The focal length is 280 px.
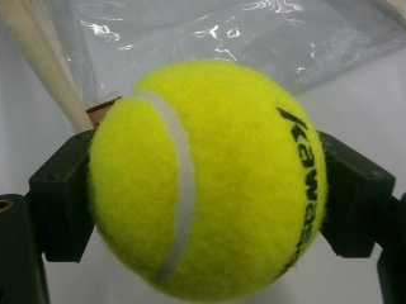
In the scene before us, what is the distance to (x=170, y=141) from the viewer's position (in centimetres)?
5.0

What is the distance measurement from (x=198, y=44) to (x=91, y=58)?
8.7 centimetres

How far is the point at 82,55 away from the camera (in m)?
0.219

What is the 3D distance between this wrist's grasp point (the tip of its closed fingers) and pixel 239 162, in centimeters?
6.4

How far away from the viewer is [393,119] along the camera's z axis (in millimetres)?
179

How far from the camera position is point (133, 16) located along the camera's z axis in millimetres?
236

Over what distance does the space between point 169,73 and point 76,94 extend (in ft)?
0.194

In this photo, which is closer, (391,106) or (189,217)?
(189,217)

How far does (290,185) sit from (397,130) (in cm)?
16.0

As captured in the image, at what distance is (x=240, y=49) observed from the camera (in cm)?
21.1

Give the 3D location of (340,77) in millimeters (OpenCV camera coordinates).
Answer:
(93, -50, 195)

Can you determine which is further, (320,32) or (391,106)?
(320,32)

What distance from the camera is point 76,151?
0.076m

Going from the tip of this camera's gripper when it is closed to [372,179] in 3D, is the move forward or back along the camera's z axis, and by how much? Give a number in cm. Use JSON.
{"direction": "back", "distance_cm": 4.1}

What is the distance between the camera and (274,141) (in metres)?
0.052

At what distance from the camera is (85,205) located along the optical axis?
72mm

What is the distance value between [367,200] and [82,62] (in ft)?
0.706

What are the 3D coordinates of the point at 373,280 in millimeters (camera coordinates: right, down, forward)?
(81, 62, 139)

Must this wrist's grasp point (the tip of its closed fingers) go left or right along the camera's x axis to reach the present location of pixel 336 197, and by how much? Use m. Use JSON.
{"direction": "right", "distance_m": 0.038}

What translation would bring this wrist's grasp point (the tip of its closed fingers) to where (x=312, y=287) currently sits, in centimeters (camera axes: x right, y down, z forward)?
(5.4, 5.9, 2.5)

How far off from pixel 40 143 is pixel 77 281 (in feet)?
0.306

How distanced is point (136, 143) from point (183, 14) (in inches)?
8.38

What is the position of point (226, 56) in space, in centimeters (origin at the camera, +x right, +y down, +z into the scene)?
(1.7, -7.1, 20.8)

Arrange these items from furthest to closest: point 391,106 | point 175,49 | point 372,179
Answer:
point 175,49
point 391,106
point 372,179

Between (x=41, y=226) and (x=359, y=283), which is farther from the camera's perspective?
(x=359, y=283)

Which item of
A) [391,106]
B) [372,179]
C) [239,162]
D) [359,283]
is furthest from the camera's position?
[391,106]

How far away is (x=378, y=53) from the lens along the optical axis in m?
0.203
